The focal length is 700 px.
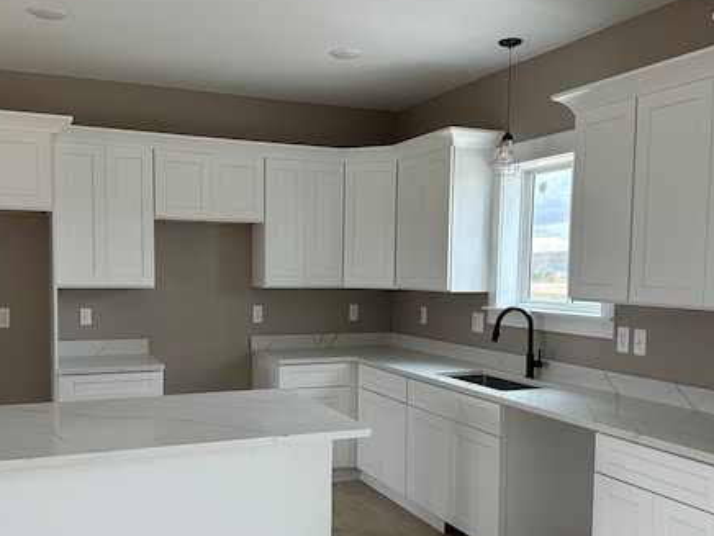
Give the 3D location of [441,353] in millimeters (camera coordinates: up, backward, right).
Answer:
(-583, -4788, 573)

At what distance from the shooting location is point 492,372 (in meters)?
4.09

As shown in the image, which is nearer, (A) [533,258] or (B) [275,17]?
(B) [275,17]

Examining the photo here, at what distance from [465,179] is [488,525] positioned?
1976 mm

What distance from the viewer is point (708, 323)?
120 inches

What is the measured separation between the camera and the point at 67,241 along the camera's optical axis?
4139 mm

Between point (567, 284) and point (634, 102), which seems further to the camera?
point (567, 284)

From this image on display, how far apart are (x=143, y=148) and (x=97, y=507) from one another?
2.57 m

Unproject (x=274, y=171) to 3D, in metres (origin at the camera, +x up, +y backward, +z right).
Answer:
(0.65, -4.75, -0.56)

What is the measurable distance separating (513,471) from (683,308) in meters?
1.06

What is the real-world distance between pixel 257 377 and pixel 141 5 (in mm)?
2568

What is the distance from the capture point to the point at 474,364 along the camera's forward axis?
440 cm

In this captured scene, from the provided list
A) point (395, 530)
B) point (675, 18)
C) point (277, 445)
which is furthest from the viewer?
point (395, 530)

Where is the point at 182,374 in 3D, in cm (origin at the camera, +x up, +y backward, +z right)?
(-74, -481, -122)

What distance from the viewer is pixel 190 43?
3879 mm

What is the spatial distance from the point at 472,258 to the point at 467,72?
1.15m

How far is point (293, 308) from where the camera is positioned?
17.0 feet

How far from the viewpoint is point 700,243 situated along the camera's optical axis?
8.92 ft

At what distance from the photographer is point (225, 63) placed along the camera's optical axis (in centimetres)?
425

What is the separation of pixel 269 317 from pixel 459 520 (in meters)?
2.14

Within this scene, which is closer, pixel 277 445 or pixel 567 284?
pixel 277 445

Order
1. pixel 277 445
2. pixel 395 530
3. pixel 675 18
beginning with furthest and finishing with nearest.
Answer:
pixel 395 530
pixel 675 18
pixel 277 445

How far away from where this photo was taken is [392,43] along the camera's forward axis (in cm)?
390
